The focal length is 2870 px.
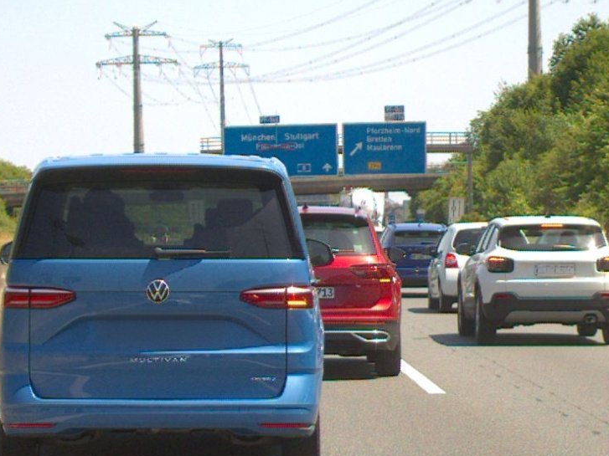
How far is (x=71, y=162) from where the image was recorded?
54.3ft

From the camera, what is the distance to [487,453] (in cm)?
1839

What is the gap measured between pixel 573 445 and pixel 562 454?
0.73 m

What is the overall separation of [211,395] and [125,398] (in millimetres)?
484

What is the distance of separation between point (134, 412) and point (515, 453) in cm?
348

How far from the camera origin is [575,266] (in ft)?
111

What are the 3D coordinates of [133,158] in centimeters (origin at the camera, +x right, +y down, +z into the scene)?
(-98, -40, 1641)

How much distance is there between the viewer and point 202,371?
1597cm

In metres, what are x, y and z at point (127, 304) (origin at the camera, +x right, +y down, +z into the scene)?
(-0.99, 0.42, 15.97)

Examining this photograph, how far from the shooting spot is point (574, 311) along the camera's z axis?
3373cm

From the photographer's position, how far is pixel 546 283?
3353 centimetres

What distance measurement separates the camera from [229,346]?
16017 mm

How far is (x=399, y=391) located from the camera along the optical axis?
81.6ft

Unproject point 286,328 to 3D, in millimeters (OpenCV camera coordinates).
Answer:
(-97, 559, 16025)

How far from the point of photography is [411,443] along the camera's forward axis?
19.1 m
